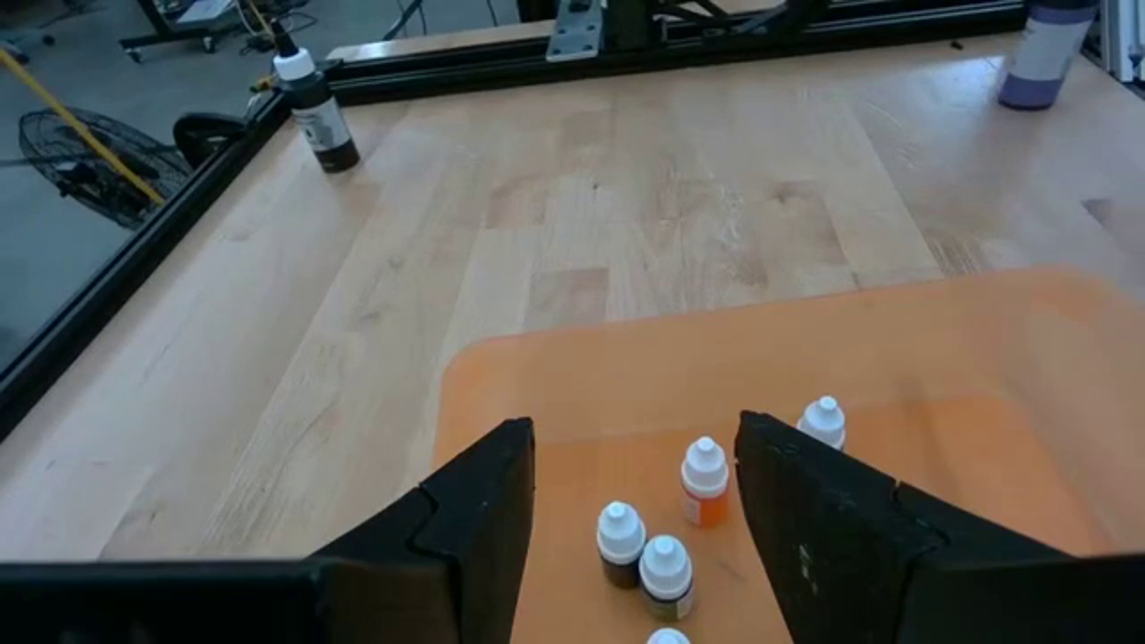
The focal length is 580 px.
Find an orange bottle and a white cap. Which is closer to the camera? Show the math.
Orange bottle: pixel (705, 474), depth ≈ 21.0 cm
White cap: pixel (666, 564), depth ≈ 18.9 cm
Compare the depths: 18.9 < 21.0
Answer: white cap
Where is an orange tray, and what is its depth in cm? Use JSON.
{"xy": [979, 367], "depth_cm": 26.4}
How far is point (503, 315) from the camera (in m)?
0.345
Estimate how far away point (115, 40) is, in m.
3.929
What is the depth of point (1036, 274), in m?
0.217
